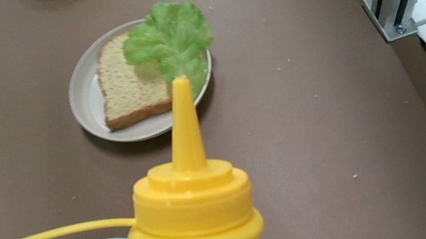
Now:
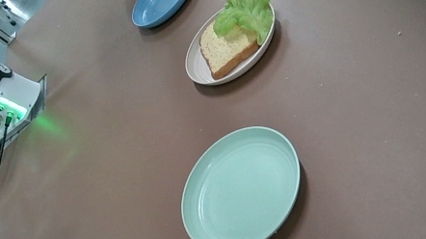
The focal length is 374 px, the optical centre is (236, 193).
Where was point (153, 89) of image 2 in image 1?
[18, 91]
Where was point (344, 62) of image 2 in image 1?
[282, 184]
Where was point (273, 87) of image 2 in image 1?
hidden
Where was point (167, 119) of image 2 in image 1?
[28, 154]
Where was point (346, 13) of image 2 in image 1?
[299, 110]
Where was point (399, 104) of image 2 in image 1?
out of view
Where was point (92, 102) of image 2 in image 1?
out of view
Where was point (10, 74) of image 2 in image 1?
out of view
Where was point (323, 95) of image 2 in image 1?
hidden
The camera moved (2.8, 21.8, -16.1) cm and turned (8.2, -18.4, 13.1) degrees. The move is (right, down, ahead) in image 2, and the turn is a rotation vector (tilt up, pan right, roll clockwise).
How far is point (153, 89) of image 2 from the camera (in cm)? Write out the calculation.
Match in image 1: (18, 91)
Lens distortion: small
Without the rotation = (18, 91) rotated by (-8.2, 18.4, -13.1) degrees = (151, 187)
Shift in y = 187 - 89 = 98 px
Pixels from centre = 187 - 193 = -6 px
Depth = (focal length * move down - pixels from centre * move ahead) / shift = (374 * 21.8 - (-6) * (-16.1)) / 98 = (8153.2 - 96.6) / 98 = 8056.6 / 98 = 82.2 cm
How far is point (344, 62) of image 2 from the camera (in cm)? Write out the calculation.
Match in image 1: (282, 184)
Lens distortion: small
Without the rotation = (282, 184) rotated by (-8.2, 18.4, -13.1) degrees = (416, 213)
Shift in y = 213 - 62 = 151 px
Pixels from centre = 213 - 193 = 20 px
Depth = (focal length * move down - pixels from centre * move ahead) / shift = (374 * 21.8 - 20 * (-16.1)) / 151 = (8153.2 - (-322)) / 151 = 8475.2 / 151 = 56.1 cm
